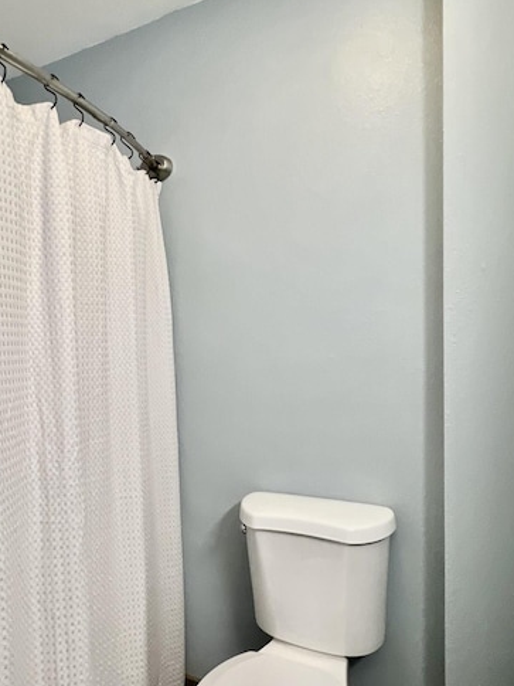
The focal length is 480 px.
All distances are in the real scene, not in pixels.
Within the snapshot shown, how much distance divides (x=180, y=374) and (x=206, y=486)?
1.22 feet

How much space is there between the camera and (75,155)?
3.76ft

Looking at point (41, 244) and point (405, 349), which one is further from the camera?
point (405, 349)

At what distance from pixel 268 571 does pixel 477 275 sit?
2.93 ft

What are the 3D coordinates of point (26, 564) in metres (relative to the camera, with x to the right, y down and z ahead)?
(-0.49, 0.47, 0.93)

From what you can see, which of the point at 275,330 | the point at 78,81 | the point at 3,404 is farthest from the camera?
the point at 78,81

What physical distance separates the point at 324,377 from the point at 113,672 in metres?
0.96

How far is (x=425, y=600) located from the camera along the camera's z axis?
128cm

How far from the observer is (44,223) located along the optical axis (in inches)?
41.4

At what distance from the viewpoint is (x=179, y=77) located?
1.53m

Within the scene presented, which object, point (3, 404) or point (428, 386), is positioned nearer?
point (3, 404)

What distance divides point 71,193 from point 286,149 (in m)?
0.63

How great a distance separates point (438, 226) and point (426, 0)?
0.55 meters

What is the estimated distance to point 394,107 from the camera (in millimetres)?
1296

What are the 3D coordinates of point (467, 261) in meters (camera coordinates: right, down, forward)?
(0.46, -0.18, 1.16)

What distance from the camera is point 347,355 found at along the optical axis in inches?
53.0

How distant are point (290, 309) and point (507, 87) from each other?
69 centimetres

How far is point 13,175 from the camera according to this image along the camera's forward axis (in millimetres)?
964

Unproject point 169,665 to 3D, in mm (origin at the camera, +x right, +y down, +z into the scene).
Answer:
(-281, 1011, 1432)

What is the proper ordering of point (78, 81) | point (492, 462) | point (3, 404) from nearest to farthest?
point (3, 404), point (492, 462), point (78, 81)

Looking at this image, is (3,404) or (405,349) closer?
(3,404)

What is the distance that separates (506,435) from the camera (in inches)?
44.6

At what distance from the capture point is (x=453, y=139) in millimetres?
1161
